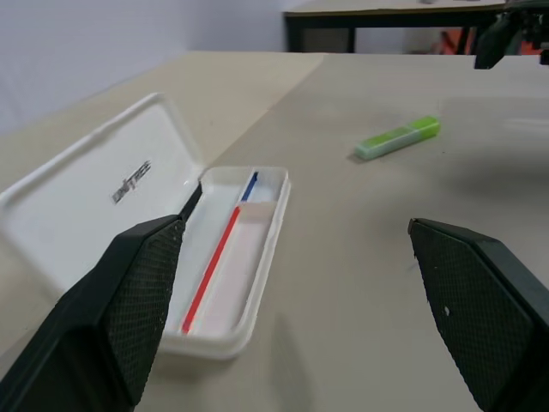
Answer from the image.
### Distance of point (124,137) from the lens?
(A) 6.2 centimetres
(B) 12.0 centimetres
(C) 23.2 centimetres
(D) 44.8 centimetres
(C) 23.2 centimetres

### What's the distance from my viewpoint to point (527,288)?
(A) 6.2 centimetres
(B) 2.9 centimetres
(A) 6.2 centimetres

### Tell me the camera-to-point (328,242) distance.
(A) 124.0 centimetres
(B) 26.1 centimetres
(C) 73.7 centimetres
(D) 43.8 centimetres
(B) 26.1 centimetres

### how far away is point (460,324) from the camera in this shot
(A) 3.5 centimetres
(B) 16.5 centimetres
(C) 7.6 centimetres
(C) 7.6 centimetres

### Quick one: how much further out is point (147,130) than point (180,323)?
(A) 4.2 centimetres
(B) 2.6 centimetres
(A) 4.2 centimetres

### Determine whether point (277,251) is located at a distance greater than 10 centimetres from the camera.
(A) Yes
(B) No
(A) Yes

